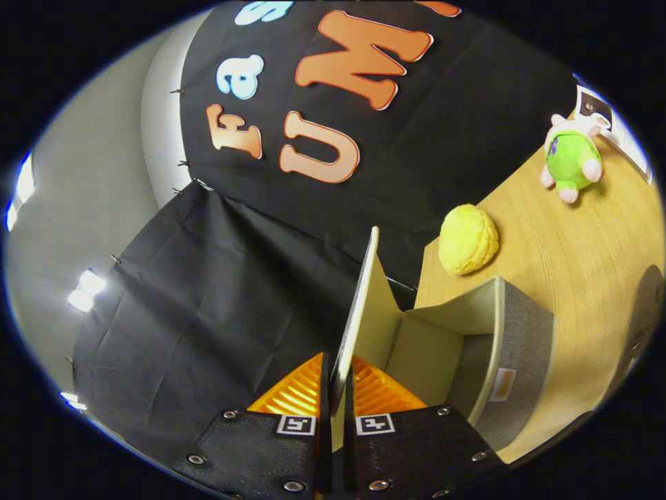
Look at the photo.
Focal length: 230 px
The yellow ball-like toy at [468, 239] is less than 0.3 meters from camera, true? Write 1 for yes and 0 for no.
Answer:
0
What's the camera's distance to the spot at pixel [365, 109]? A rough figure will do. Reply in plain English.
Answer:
Maybe 0.57 meters.
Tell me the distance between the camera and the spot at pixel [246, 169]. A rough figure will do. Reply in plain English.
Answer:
Roughly 1.01 meters from the viewpoint.
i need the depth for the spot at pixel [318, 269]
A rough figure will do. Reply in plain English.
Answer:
Depth: 1.05 meters.
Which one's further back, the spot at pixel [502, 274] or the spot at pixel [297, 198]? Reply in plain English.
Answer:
The spot at pixel [297, 198] lies farther out.
